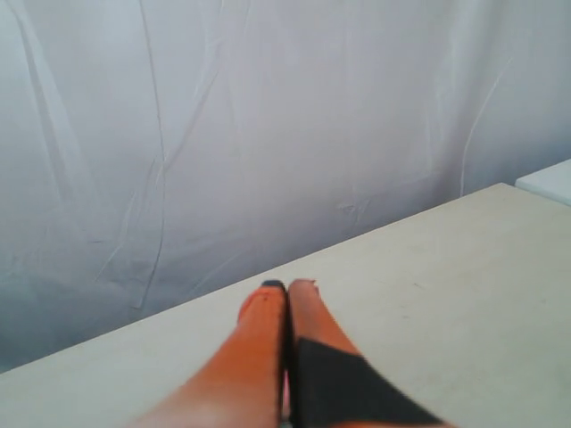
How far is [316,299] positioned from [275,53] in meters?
0.688

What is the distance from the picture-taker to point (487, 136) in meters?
1.032

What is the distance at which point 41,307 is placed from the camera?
740mm

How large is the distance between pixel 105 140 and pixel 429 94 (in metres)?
0.633

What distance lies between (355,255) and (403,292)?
0.396 feet

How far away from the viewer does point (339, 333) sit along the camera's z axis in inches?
3.52

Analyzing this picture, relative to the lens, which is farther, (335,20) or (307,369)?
(335,20)

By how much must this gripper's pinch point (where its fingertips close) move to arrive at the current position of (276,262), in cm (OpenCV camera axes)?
(-1.8, 11.2, 80.5)

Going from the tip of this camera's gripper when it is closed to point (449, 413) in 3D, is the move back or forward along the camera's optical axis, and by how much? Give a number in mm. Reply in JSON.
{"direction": "forward", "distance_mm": 363}

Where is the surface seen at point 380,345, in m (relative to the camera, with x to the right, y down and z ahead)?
(0.125, 0.196, 0.572)

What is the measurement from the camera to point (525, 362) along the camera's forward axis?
0.535 meters

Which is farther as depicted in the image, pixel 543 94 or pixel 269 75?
pixel 543 94

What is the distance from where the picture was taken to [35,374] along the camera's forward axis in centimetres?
60.6

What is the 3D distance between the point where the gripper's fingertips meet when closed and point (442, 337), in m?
0.527

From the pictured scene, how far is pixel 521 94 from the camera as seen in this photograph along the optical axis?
1.020 m

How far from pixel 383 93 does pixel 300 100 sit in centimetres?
18.2

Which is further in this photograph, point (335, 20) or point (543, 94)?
point (543, 94)

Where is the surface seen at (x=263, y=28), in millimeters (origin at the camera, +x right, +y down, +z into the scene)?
(-33, -268, 712)

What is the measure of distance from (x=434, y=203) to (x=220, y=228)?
0.529m

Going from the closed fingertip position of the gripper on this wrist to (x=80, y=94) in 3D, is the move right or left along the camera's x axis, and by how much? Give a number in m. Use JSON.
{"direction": "left", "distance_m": 0.296}

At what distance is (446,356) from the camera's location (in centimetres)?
55.1

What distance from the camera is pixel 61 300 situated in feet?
2.459

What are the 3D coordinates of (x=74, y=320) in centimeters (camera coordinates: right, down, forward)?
(-36.4, 22.0, 77.1)

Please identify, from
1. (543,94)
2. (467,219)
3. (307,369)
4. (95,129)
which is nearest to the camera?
(307,369)

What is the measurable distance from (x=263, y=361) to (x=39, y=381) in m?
0.649

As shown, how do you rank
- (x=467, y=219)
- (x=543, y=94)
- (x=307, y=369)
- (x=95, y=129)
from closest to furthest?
(x=307, y=369) → (x=95, y=129) → (x=467, y=219) → (x=543, y=94)

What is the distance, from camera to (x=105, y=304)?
787 mm
